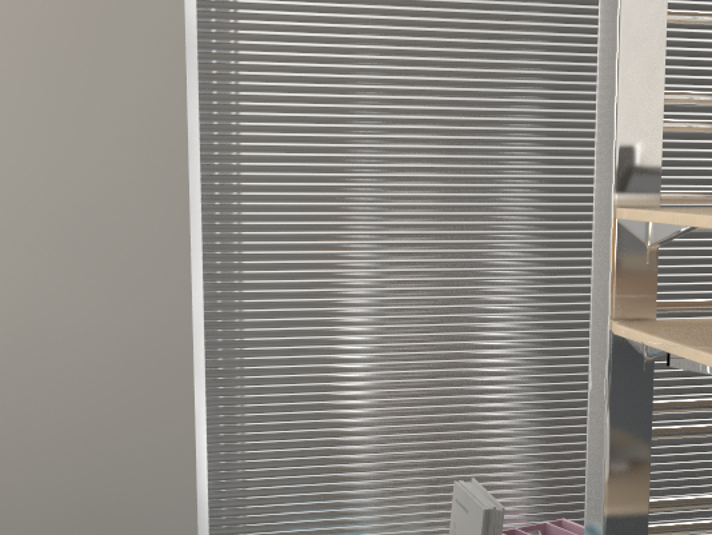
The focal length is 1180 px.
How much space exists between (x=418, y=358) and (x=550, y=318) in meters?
0.31

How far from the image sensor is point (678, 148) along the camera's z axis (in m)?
2.62

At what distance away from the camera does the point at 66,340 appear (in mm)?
2343

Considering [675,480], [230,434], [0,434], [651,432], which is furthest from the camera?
[675,480]

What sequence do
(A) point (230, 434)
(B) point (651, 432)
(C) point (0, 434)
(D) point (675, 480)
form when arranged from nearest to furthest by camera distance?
(B) point (651, 432), (C) point (0, 434), (A) point (230, 434), (D) point (675, 480)

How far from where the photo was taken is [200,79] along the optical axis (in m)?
2.42

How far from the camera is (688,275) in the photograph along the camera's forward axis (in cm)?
266

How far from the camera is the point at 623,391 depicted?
1650 mm

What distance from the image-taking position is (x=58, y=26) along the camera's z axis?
2.30 metres

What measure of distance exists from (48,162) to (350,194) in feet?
1.97

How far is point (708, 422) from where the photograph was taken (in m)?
2.70

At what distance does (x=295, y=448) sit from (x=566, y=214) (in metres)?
0.78

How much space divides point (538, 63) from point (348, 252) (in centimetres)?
58

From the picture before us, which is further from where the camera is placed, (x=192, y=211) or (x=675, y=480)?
(x=675, y=480)

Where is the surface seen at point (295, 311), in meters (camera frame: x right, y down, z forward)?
(-0.13, 0.09, 2.50)

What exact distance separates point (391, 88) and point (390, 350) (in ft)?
1.80

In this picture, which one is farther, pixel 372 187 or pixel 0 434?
pixel 372 187

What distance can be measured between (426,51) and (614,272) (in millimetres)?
1005

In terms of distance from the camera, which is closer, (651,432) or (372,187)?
(651,432)

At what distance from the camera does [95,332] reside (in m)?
2.35

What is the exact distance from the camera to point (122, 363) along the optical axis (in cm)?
237

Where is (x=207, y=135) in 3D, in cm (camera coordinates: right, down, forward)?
(-30, -26, 243)

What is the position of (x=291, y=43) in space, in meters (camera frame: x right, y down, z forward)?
(-0.13, -0.45, 2.45)
